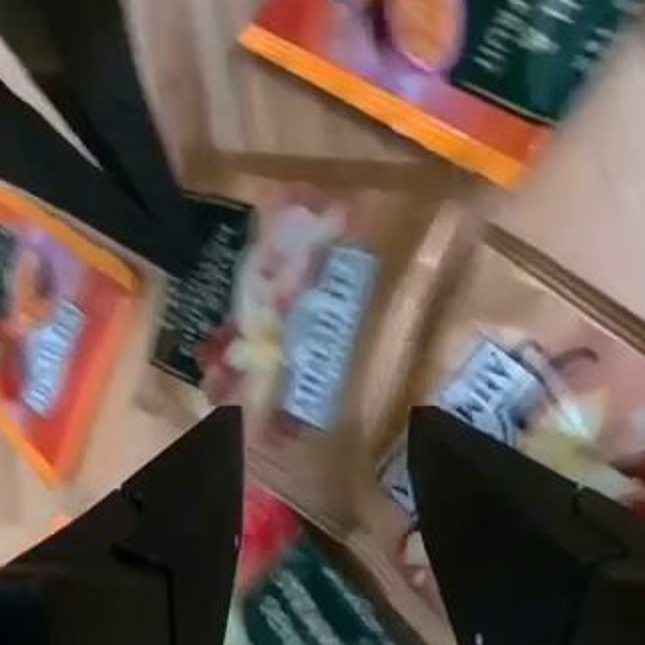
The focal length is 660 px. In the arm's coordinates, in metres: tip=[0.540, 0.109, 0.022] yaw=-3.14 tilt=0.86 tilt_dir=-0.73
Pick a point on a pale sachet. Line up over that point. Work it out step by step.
Pale sachet: at (304, 328)
Spot straight below the gripper: (386, 428)
Gap right in the image ~ -0.018 m
Gap up in the image ~ 0.020 m
Image right, in the arm's axes = (cos(yaw), sin(yaw)) = (cos(-3.14), sin(-3.14)) = (-1.000, -0.002)
Image up, in the arm's axes = (-sin(yaw), cos(yaw)) = (0.002, -1.000)
Move = gap right * image right + gap up * image up = -0.018 * (-1.000, -0.002) + 0.020 * (0.002, -1.000) = (0.018, -0.020) m
Goal = tip + move = (0.540, 0.109) + (0.018, -0.020) = (0.558, 0.089) m
Length of the move = sqrt(0.018**2 + (-0.020)**2) = 0.027 m
Lined up before moving (within 0.02 m)? 0.027 >= 0.02, so no
